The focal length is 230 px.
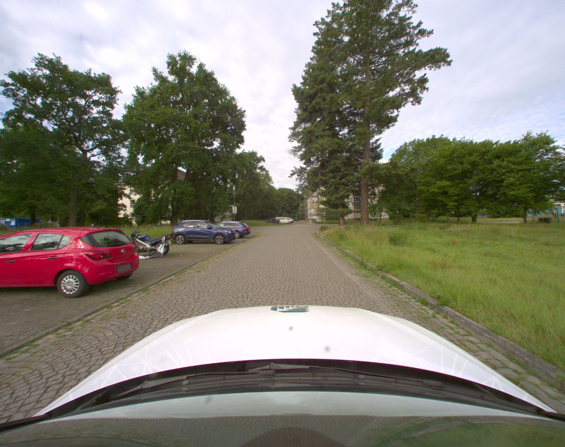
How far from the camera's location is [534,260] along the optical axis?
7.13m

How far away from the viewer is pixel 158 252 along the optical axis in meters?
10.1

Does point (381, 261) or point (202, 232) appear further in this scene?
point (202, 232)

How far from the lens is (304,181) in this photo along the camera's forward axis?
101 feet

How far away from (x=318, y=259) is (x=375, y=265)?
2337mm

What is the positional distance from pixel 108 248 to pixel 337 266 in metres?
6.34

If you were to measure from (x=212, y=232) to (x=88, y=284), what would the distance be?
10.3 m

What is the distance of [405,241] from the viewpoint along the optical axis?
35.3 ft

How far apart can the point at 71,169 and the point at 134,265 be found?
2141 cm

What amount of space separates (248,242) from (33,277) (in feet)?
39.0

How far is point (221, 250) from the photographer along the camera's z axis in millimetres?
12383

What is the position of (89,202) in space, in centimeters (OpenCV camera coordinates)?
(-2530, -278, 3099)

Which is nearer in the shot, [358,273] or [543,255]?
[358,273]

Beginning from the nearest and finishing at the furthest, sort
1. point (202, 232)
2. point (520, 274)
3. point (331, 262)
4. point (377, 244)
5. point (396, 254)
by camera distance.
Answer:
point (520, 274), point (396, 254), point (331, 262), point (377, 244), point (202, 232)

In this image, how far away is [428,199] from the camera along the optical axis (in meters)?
32.5

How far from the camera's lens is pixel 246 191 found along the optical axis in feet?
228

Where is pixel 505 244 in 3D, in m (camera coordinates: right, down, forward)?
(9.74, 0.91, 10.00)

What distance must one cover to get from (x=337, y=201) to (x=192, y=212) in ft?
125

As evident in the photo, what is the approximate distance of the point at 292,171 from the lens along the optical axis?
3191 centimetres

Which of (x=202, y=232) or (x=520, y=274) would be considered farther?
(x=202, y=232)

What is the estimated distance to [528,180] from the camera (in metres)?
23.6

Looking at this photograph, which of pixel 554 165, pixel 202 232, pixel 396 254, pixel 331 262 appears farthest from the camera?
pixel 554 165

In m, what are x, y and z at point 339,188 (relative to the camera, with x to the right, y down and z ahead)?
(6.50, -3.91, 26.15)
